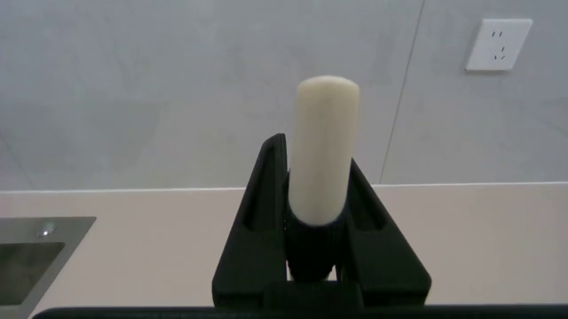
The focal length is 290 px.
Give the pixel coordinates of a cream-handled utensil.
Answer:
(326, 124)

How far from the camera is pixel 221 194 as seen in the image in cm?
64.1

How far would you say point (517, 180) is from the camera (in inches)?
25.88

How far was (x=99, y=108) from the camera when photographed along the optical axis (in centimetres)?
54.5

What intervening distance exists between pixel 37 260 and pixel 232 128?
407mm

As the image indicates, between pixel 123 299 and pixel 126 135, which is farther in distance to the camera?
pixel 126 135

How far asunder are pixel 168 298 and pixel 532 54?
73.1 cm

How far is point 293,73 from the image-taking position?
1.685 ft

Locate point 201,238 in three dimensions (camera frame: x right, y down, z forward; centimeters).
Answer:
(-14.8, 13.9, 53.8)

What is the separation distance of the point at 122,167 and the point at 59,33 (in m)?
0.27

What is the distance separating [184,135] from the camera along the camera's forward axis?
580mm

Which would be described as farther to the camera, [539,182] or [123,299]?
[539,182]

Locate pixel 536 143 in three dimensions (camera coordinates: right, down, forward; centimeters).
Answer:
(53.3, -4.3, 59.8)

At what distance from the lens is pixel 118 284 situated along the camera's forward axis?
1.507ft

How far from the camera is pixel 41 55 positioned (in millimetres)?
492

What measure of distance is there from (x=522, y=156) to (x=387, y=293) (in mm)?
744

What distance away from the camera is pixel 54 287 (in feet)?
1.49
